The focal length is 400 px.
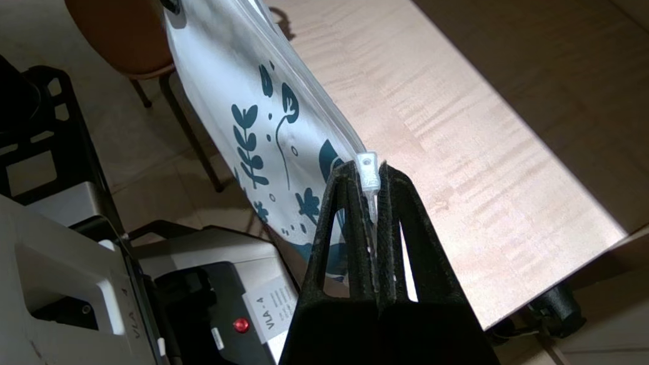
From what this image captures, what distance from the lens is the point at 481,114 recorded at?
32.0 centimetres

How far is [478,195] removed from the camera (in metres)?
0.292

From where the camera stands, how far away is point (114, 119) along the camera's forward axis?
133.6 cm

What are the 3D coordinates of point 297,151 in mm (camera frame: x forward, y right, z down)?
(168, -11, -13)

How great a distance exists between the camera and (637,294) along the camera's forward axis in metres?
0.582

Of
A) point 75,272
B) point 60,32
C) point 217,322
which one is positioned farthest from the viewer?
point 60,32

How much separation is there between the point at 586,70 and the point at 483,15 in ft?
0.332

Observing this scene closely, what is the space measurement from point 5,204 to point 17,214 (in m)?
0.013

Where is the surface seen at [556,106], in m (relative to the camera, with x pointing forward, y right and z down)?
(0.318, 0.187, -0.061)

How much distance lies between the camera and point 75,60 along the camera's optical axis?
1464 millimetres

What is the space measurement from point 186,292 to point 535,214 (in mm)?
743

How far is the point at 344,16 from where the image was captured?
0.375 metres

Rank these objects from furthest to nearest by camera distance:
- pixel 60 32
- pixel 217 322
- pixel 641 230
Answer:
pixel 60 32
pixel 217 322
pixel 641 230

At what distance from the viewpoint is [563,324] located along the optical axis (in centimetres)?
27.9

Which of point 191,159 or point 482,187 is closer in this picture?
point 482,187

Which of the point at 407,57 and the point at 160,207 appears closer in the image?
the point at 407,57

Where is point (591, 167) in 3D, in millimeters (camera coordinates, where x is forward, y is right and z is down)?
(293, 200, -12)

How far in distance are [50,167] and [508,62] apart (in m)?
0.566

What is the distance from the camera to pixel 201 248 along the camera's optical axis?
2.748 feet

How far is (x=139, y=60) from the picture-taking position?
0.769m

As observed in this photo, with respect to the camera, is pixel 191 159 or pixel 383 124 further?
pixel 191 159

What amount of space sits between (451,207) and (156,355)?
1.176ft

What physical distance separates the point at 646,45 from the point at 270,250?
0.669 meters
